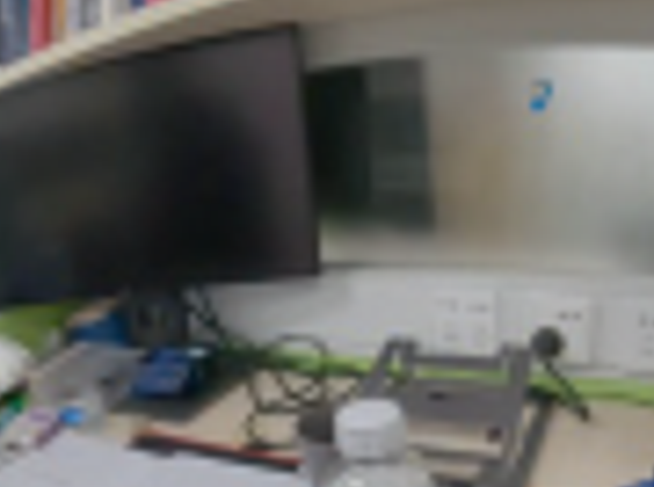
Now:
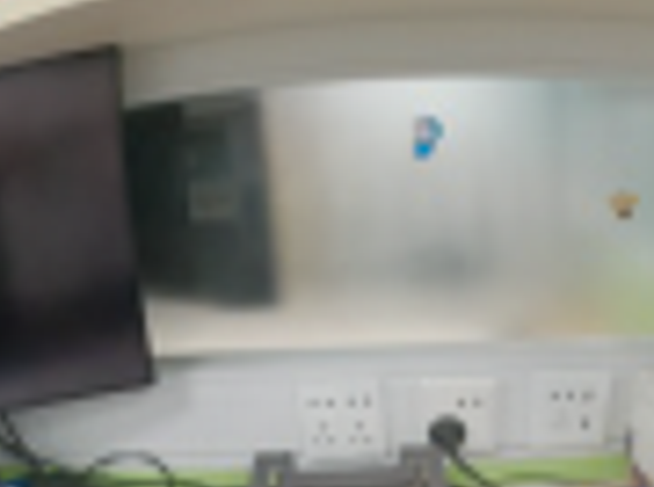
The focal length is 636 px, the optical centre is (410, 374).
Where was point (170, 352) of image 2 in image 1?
[337, 258]
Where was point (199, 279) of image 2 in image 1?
[373, 204]
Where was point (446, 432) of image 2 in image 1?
[545, 340]
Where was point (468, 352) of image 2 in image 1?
[574, 278]
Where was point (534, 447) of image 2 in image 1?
[624, 368]
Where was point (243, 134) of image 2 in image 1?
[411, 92]
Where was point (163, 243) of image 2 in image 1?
[342, 174]
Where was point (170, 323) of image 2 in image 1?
[342, 236]
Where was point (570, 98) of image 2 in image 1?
out of view
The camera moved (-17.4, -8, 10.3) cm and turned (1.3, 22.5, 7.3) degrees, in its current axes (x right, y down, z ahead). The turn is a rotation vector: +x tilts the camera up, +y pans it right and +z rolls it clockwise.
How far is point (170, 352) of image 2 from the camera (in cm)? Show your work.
Match in image 1: (337, 258)
Lens distortion: too large to triangulate
Depth ≈ 64.3 cm
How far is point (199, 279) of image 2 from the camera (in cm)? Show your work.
Match in image 1: (373, 204)
Lens distortion: too large to triangulate
Depth ≈ 61.3 cm
